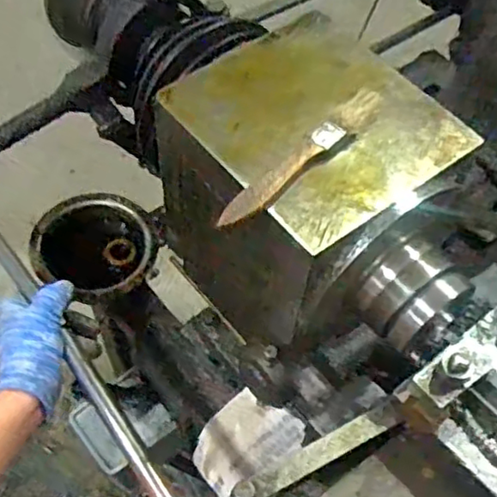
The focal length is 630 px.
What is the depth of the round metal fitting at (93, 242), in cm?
67.8
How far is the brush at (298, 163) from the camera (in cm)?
41.0
